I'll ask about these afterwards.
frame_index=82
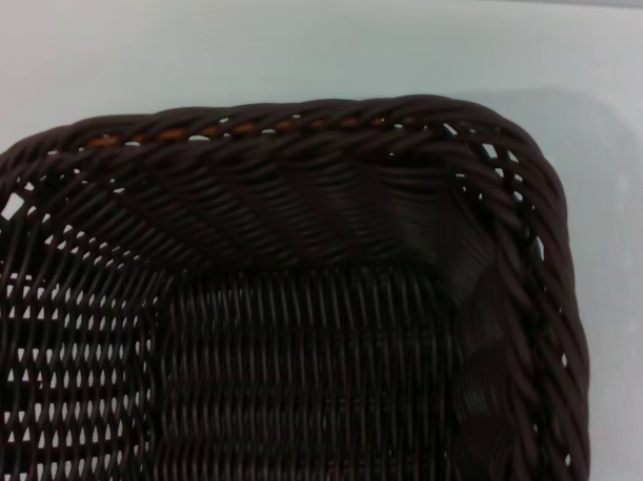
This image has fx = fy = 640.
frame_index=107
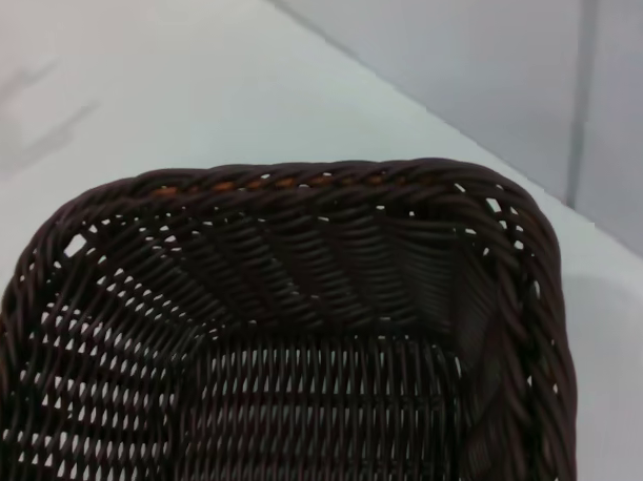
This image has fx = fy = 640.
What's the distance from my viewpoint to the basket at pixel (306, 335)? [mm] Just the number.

342

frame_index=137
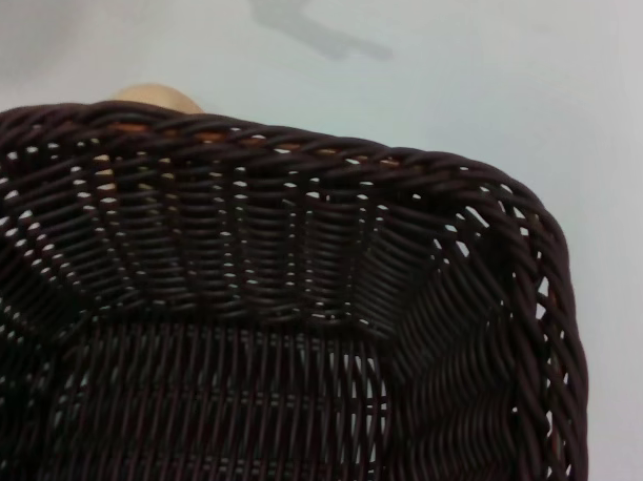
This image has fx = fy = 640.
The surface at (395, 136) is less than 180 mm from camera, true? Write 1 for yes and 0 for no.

0

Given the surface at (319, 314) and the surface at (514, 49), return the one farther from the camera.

surface at (514, 49)

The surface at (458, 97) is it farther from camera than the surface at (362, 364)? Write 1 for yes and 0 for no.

1

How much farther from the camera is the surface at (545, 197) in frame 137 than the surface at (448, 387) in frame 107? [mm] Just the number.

62

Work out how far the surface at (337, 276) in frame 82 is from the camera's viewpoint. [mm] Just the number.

281

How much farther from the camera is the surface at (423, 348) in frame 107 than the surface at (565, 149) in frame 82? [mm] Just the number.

50

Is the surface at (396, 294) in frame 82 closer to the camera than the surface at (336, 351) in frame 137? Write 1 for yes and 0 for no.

1

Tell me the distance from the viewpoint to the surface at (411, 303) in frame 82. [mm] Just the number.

269

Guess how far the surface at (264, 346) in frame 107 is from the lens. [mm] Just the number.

344

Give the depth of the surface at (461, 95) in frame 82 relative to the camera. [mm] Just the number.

295

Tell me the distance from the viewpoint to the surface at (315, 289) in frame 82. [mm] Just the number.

282

